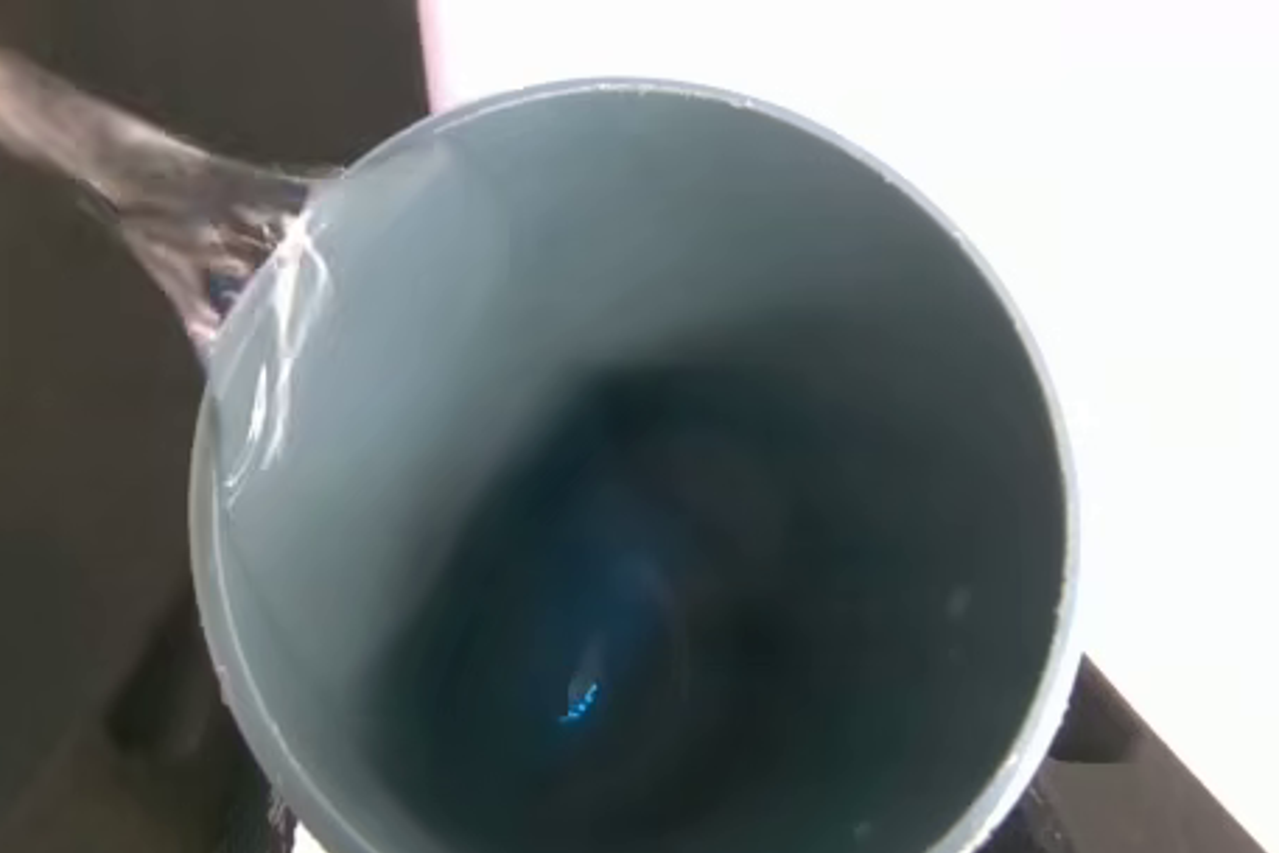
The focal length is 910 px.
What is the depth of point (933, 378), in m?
0.083
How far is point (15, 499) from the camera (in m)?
0.245
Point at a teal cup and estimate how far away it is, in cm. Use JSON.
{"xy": [614, 303], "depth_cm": 10.0}
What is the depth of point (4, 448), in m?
0.244
